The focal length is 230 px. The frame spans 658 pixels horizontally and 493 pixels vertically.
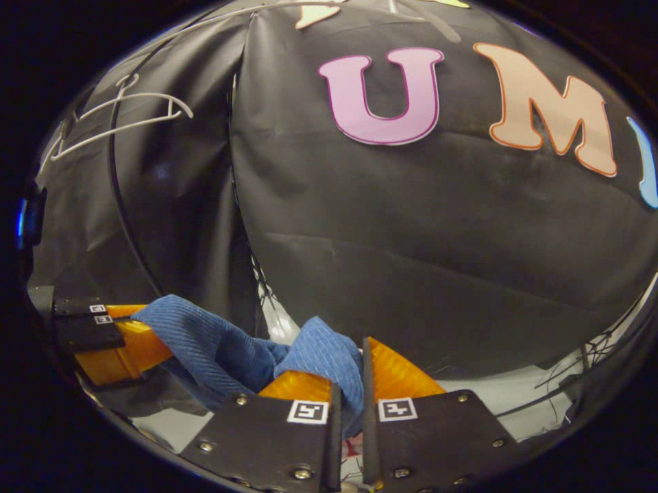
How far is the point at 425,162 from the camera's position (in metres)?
0.392

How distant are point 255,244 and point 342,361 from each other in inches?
27.59

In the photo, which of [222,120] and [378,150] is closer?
[378,150]

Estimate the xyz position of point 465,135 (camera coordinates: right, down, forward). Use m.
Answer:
(0.259, -0.252, 0.315)

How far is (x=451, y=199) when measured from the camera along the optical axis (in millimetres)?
393

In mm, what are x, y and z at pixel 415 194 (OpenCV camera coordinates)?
(184, -130, 432)

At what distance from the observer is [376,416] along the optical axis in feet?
0.183

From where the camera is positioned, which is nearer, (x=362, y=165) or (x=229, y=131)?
(x=362, y=165)

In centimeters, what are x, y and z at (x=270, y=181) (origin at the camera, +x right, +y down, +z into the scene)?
(-17.7, -21.7, 60.8)

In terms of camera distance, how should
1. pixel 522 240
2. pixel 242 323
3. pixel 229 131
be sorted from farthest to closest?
pixel 242 323, pixel 229 131, pixel 522 240

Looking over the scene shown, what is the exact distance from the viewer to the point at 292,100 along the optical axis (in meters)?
0.470

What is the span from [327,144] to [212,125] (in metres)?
0.393

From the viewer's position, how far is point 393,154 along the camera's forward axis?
0.424 meters

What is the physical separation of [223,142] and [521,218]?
84.9 centimetres

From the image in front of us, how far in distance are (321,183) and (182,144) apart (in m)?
0.445

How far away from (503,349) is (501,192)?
0.560m

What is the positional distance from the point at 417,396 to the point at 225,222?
0.725m

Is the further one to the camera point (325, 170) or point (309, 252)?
point (309, 252)

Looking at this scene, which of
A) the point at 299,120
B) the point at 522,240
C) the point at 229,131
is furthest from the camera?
the point at 229,131

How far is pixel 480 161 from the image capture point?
1.057 feet

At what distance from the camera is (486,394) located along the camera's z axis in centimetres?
52.1

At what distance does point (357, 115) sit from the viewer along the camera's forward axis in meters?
0.427

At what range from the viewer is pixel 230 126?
0.569 metres
